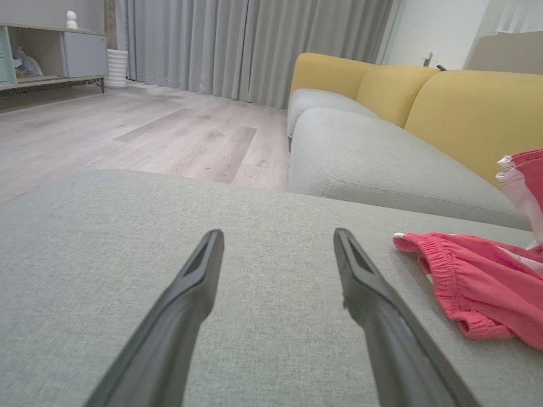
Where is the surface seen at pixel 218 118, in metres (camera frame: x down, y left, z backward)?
(-0.730, 0.461, -2.431)

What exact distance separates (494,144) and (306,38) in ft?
9.778

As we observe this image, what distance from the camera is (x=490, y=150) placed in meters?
0.887

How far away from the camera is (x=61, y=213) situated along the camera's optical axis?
0.950 ft

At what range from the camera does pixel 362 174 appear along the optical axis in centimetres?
65.4

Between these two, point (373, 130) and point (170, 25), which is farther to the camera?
point (170, 25)

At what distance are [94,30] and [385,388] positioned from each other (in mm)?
3517

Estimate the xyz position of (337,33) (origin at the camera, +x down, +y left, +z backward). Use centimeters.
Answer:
(-197.5, -76.2, -323.3)

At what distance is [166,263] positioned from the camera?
236 mm

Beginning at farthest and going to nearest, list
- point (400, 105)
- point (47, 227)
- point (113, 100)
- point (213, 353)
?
point (113, 100) > point (400, 105) > point (47, 227) > point (213, 353)

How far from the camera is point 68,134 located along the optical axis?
1.504m

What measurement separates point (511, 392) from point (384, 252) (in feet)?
0.492

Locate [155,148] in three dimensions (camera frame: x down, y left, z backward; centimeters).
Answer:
(-30.3, 63.6, -154.1)

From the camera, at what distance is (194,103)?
114.36 inches

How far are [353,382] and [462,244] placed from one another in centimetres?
17.6

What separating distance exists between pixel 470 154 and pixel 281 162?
97.8 centimetres

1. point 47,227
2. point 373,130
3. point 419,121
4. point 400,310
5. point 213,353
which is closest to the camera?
point 400,310

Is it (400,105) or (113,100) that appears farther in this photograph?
(113,100)

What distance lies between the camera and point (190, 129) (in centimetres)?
199.1

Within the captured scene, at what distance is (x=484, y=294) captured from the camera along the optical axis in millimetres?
204

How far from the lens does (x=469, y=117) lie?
3.377 feet

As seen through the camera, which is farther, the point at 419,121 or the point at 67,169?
the point at 419,121

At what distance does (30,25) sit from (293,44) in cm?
248.9
